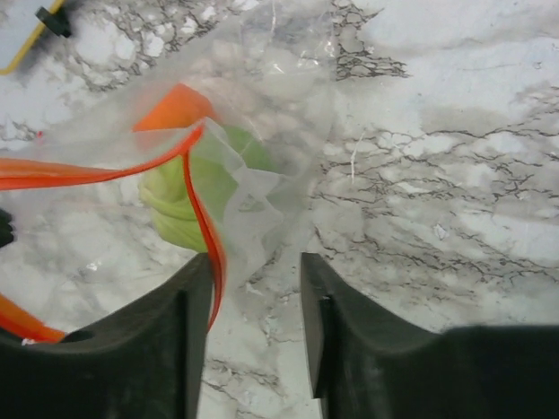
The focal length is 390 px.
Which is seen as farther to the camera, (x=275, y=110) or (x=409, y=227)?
(x=275, y=110)

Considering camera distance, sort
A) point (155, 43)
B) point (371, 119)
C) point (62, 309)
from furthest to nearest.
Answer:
point (62, 309)
point (155, 43)
point (371, 119)

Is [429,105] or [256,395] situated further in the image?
[256,395]

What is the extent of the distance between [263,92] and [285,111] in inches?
1.14

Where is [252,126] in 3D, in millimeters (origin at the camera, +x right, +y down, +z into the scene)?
(-24, -73, 341)

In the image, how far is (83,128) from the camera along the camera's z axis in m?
0.436

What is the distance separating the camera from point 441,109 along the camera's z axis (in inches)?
10.83

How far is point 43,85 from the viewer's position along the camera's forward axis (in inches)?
18.64

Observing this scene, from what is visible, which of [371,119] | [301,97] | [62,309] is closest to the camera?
[371,119]

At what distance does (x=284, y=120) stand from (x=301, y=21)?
0.274 ft

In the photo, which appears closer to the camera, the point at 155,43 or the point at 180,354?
the point at 180,354

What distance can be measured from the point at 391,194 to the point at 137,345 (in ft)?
0.815

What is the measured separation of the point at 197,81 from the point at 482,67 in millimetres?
241

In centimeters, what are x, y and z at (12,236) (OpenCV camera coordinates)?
(-11.0, 1.1, 15.7)

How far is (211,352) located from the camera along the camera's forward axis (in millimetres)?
347

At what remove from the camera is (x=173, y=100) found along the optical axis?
30.7 centimetres

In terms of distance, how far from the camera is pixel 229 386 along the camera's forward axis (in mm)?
337

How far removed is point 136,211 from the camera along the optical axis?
0.395m

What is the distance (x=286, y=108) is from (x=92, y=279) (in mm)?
278

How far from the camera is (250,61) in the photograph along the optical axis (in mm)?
346

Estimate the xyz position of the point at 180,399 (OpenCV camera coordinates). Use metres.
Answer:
(-0.023, 0.044, 0.089)

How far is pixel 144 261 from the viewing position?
0.387 m

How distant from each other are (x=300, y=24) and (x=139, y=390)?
0.325 m
